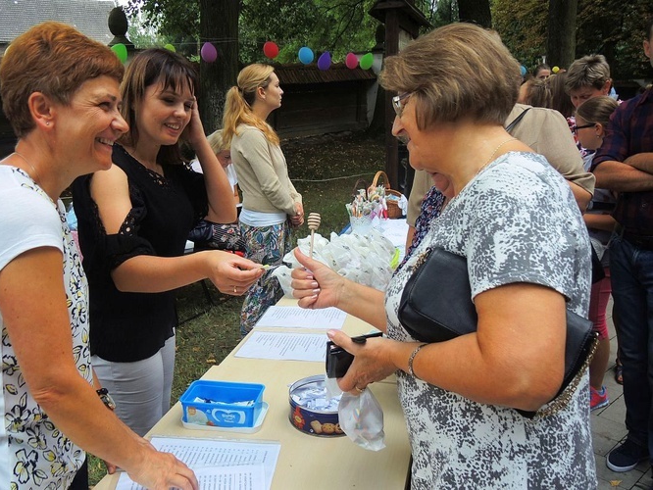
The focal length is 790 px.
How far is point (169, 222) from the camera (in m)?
1.853
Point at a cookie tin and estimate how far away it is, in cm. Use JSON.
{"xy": [314, 408], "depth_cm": 167.3}
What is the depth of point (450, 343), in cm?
125.2
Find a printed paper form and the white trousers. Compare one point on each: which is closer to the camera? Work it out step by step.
Printed paper form: at (284, 346), depth ≈ 208.8 cm
White trousers: at (139, 386), depth ≈ 186.6 cm
Compare the depths: 186.6 < 208.8
Closer: white trousers
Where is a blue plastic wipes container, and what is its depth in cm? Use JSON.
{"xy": [223, 404], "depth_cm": 166.5}
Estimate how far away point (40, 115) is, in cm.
131.8
